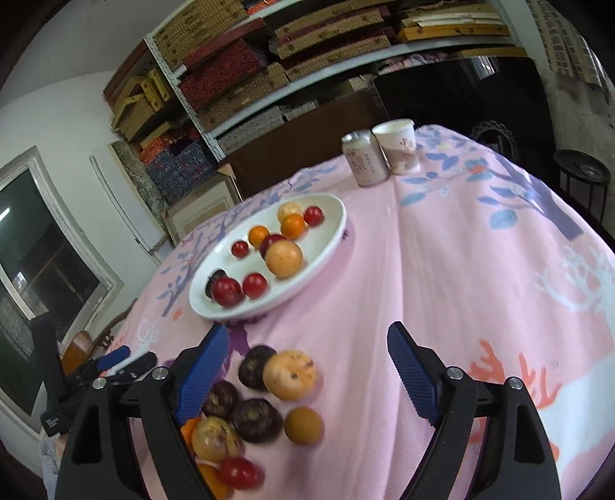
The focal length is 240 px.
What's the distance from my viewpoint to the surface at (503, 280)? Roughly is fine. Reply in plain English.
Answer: It's about 142 mm away.
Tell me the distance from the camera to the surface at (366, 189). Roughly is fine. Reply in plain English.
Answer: Looks like 386 mm.
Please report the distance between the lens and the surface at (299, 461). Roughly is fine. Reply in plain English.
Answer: Close to 122 mm.
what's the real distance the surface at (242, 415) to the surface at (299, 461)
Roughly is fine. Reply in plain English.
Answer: Just about 57 mm.
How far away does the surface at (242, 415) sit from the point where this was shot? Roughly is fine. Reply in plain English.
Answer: 151 mm, roughly.
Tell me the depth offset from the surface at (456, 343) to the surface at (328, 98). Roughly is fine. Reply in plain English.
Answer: 892 mm, approximately.
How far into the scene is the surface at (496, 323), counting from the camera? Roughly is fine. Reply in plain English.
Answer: It's about 126 mm away.
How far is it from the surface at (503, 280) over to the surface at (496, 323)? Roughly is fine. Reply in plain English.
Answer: Close to 40 mm.
